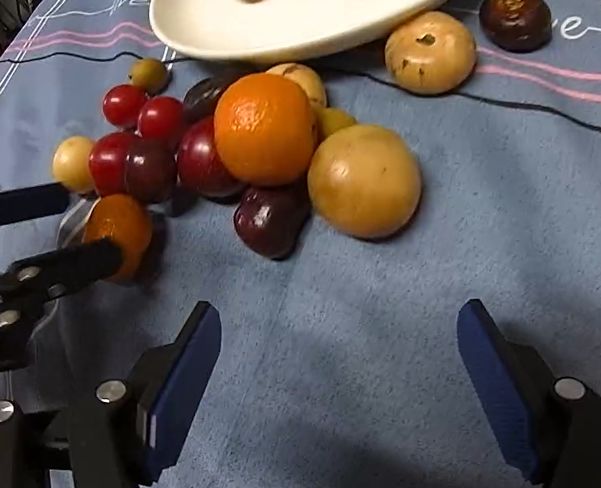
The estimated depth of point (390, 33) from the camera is 19cm.
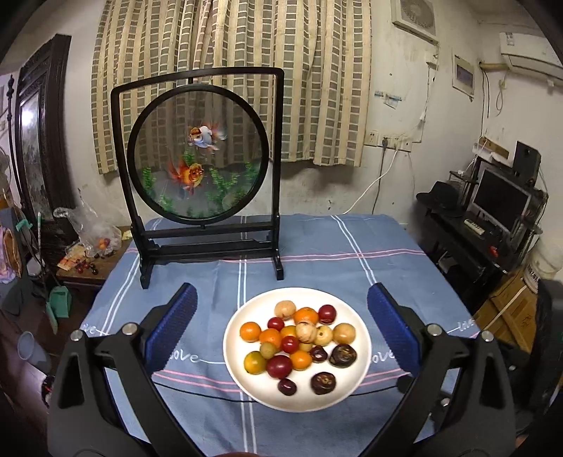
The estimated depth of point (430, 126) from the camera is 102cm.
